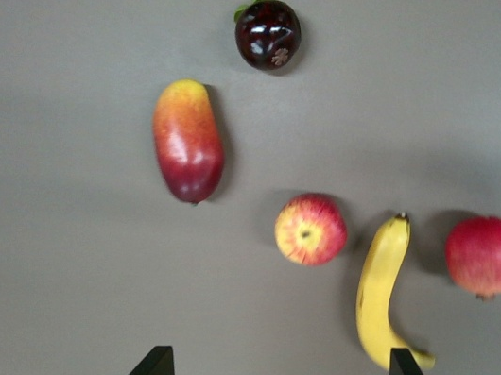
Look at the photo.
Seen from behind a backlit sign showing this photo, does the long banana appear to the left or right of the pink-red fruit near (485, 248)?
right

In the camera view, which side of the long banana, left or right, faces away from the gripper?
right

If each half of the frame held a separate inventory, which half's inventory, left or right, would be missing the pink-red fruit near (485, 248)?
left

